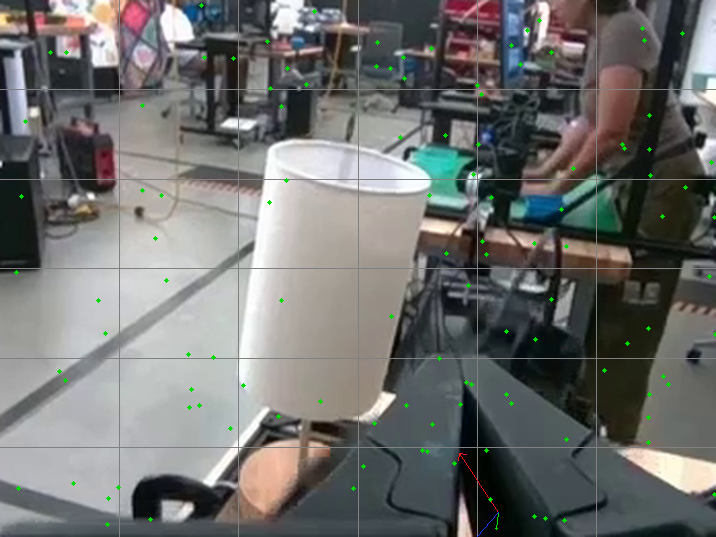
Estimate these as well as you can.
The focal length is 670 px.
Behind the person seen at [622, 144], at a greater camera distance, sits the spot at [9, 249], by 1.76 m.
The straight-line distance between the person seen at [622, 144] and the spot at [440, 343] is 1.23 m.
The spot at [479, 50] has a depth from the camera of 3.80 m.
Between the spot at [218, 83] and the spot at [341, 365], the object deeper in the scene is the spot at [218, 83].
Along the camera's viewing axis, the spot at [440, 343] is 2.74 m out.
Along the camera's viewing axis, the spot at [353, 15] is 5.79 m out.
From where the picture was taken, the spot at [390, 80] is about 5.83 m away.
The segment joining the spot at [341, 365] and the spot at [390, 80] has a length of 5.47 m.
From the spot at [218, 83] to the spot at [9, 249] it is 3.31 m.
